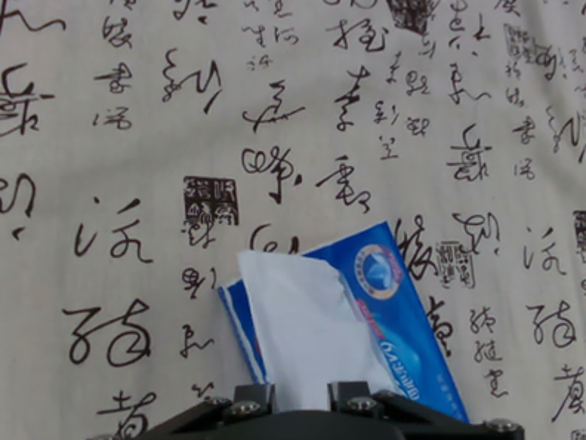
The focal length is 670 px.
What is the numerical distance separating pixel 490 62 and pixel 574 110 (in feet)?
0.26

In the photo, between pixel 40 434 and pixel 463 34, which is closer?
pixel 40 434

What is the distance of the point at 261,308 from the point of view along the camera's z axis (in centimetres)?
27.3

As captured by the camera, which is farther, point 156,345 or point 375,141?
point 375,141

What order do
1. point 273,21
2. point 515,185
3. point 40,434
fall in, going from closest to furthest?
point 40,434, point 273,21, point 515,185

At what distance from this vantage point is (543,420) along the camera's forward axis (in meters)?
0.43

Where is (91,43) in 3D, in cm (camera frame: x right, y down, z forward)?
(-11.0, -9.6, 36.8)

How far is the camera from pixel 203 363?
347mm

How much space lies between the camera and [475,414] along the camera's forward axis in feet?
1.35

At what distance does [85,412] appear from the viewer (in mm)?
317

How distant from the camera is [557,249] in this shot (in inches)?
19.05

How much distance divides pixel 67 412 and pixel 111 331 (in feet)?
0.14

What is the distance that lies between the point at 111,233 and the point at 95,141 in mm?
49

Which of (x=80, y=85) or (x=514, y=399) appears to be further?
(x=514, y=399)

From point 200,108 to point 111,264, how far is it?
103mm

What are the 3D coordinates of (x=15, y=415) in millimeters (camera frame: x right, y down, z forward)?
(-124, 88, 303)

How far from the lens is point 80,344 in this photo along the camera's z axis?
1.062 feet

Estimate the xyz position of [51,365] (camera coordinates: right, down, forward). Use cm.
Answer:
(-11.3, 6.8, 31.6)

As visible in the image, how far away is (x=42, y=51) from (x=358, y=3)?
212 mm

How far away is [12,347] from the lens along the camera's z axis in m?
0.31

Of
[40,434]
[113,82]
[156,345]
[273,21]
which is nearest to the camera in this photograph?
[40,434]

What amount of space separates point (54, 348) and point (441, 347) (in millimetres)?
229

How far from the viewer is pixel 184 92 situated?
1.252ft
